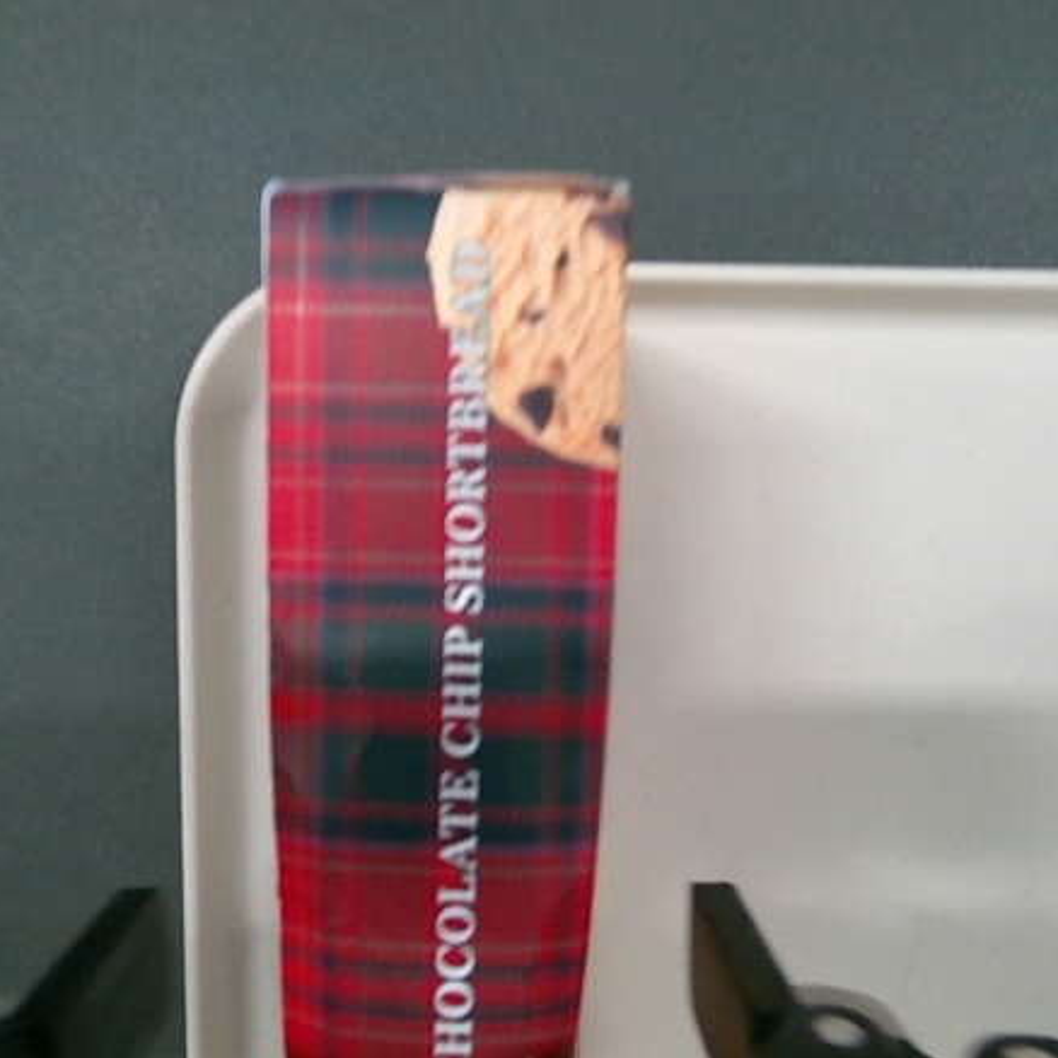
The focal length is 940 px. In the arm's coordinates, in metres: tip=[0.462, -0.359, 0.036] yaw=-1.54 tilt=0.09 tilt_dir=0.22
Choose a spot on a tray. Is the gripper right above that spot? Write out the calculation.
Tray: at (919, 728)
Going straight down, the gripper lands at: (420, 892)
Error right in the picture ≈ 0.099 m
Error up in the picture ≈ 0.022 m
Picture right, in the arm's axes = (cos(yaw), sin(yaw)) = (cos(-1.54), sin(-1.54)) = (0.031, -1.000)
Picture up, in the arm's axes = (-sin(yaw), cos(yaw)) = (1.000, 0.031)
Move = error right · picture right + error up · picture up = 0.099 · (0.031, -1.000) + 0.022 · (1.000, 0.031) = (0.025, -0.098) m
Goal = tip + move = (0.462, -0.359) + (0.025, -0.098) = (0.487, -0.457) m
Distance to move = √(0.025² + (-0.098)²) = 0.101 m
Lined up (within 0.02 m)? 0.101 ≥ 0.02, so no
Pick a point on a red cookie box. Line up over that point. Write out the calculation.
Red cookie box: at (443, 677)
Going straight down, the gripper lands at: (420, 892)
Error right in the picture ≈ 0.007 m
Error up in the picture ≈ 0.048 m
Picture right, in the arm's axes = (cos(yaw), sin(yaw)) = (cos(-1.54), sin(-1.54)) = (0.031, -1.000)
Picture up, in the arm's axes = (-sin(yaw), cos(yaw)) = (1.000, 0.031)
Move = error right · picture right + error up · picture up = 0.007 · (0.031, -1.000) + 0.048 · (1.000, 0.031) = (0.048, -0.006) m
Goal = tip + move = (0.462, -0.359) + (0.048, -0.006) = (0.510, -0.365) m
Distance to move = √(0.048² + (-0.006)²) = 0.048 m
Lined up before the move (within 0.02 m)? 0.048 ≥ 0.02, so no
